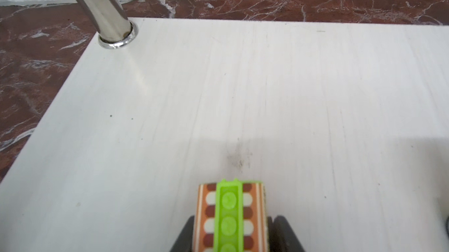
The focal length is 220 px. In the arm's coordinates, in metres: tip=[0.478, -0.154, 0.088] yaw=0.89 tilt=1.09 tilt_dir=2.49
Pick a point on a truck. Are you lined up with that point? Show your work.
Truck: pixel (230, 235)
Spot straight below the gripper: (238, 231)
Error right in the image ≈ -0.001 m
Error up in the image ≈ -0.003 m
Image right, in the arm's axes = (cos(yaw), sin(yaw)) = (cos(0.89), sin(0.89)) = (0.629, 0.777)
Image up, in the arm's axes = (-sin(yaw), cos(yaw)) = (-0.777, 0.629)
Move = error right × image right + error up × image up = -0.001 × (0.629, 0.777) + (-0.003) × (-0.777, 0.629) = (0.002, -0.003) m
New position = tip + move = (0.478, -0.154) + (0.002, -0.003) = (0.480, -0.157) m
Distance to move = √(0.002² + (-0.003)²) = 0.004 m
Lined up (within 0.02 m)? 0.004 < 0.02, so yes
